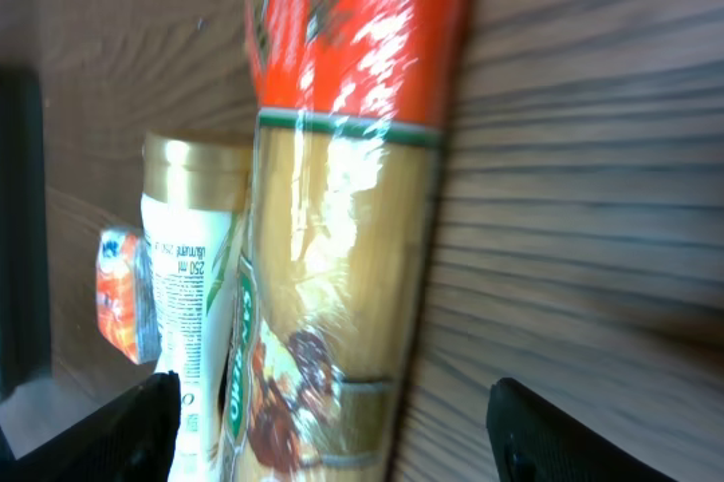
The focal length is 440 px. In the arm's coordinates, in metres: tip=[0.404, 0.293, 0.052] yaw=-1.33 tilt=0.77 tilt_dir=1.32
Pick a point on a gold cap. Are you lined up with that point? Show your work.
Gold cap: at (197, 161)
Going straight down, the gripper lands at: (457, 333)
Error right in the image ≈ -0.093 m
Error up in the image ≈ 0.058 m
Image right, in the arm's axes = (cos(yaw), sin(yaw)) = (cos(-1.33), sin(-1.33)) = (0.238, -0.971)
Image up, in the arm's axes = (-sin(yaw), cos(yaw)) = (0.971, 0.238)
Move = error right * image right + error up * image up = -0.093 * (0.238, -0.971) + 0.058 * (0.971, 0.238) = (0.034, 0.104) m
Target = tip + move = (0.404, 0.293) + (0.034, 0.104) = (0.438, 0.397) m
Distance to move = sqrt(0.034^2 + 0.104^2) = 0.109 m
Lined up (within 0.02 m)? 0.109 >= 0.02, so no
